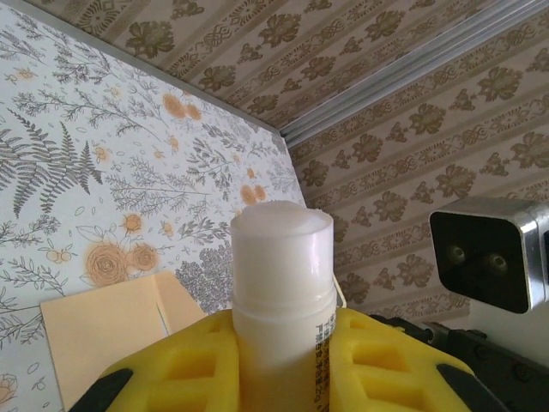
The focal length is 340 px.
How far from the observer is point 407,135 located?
0.705 metres

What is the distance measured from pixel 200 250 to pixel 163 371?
0.361 metres

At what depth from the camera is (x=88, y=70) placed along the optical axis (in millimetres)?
382

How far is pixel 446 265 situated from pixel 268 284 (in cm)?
11.9

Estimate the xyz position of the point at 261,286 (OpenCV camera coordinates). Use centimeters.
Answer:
(-0.3, 1.6, 6.9)

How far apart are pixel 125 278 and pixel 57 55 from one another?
25.1 cm

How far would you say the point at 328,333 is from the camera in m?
0.075

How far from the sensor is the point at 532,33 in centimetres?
60.3

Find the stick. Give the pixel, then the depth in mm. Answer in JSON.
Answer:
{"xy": [283, 257], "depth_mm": 66}

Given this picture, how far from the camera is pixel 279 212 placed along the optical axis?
0.240 ft

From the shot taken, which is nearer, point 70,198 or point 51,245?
point 51,245

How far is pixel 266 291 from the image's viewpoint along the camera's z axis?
6.9 cm

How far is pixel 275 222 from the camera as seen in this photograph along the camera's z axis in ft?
0.225

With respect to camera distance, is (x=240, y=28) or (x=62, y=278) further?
(x=240, y=28)

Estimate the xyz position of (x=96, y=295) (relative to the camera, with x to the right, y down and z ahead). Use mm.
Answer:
(-160, 79, 293)

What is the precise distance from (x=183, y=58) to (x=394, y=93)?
451 mm

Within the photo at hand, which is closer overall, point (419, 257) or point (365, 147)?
point (419, 257)

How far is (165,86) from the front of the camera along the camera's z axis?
1.609ft
